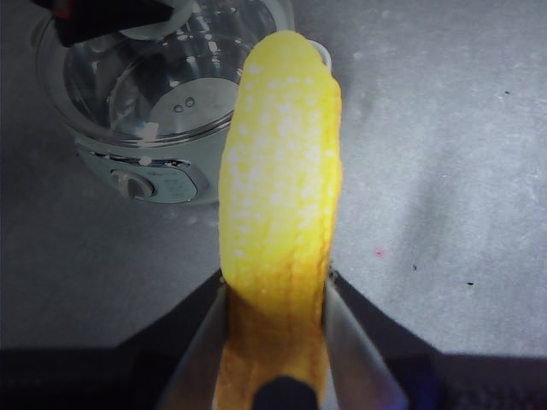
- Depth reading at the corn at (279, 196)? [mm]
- I'd say 107 mm.
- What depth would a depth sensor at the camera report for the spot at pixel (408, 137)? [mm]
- Around 447 mm.
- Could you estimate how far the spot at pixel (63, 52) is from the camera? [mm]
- Around 367 mm.
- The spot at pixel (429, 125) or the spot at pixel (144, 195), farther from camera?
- The spot at pixel (429, 125) is the more distant one.
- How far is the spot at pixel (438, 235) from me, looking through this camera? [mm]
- The spot at pixel (438, 235) sits about 396 mm away.
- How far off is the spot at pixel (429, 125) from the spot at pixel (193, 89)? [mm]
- About 286 mm.
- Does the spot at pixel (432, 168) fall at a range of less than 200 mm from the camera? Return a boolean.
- false
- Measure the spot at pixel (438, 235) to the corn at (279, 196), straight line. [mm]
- Roughly 334 mm in a straight line.
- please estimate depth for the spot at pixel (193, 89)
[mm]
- 474 mm, roughly.
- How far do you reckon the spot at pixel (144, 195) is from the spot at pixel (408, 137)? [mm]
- ~296 mm
